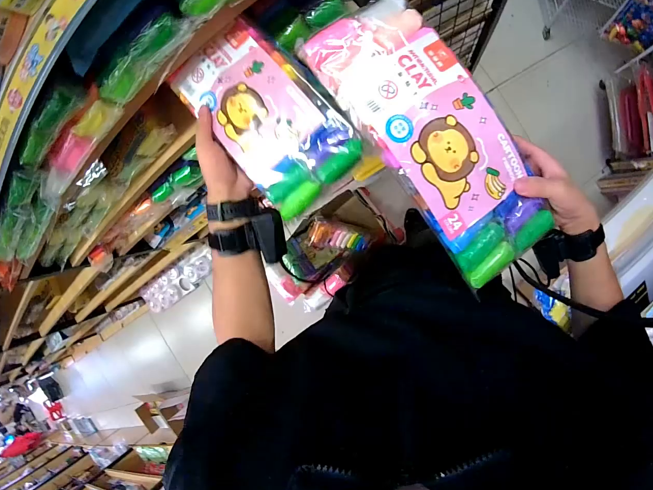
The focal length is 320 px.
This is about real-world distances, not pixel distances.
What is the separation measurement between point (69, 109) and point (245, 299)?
0.321 meters

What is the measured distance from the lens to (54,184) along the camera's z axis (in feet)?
1.058

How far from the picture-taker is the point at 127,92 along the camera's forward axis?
27.2 centimetres

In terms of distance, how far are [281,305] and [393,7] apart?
817mm

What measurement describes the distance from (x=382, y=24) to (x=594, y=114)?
1712 millimetres

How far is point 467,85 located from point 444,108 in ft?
0.122

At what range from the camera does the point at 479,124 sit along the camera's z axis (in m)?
0.270

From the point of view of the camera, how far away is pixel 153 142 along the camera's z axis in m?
0.457

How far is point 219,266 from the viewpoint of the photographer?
39.4cm

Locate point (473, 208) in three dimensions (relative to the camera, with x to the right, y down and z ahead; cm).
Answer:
(14.5, -3.4, 29.1)

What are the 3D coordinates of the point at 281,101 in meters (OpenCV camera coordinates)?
(-0.050, -0.158, 0.327)

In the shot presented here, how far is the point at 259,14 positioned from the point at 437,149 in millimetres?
343

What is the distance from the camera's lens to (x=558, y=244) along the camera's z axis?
1.066 ft

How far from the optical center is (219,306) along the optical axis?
0.398m

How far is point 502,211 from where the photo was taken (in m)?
0.292

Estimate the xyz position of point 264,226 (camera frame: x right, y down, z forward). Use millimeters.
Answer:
(-75, -22, 381)

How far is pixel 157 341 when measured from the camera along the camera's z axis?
218.1 cm

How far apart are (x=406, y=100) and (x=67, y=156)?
0.414m
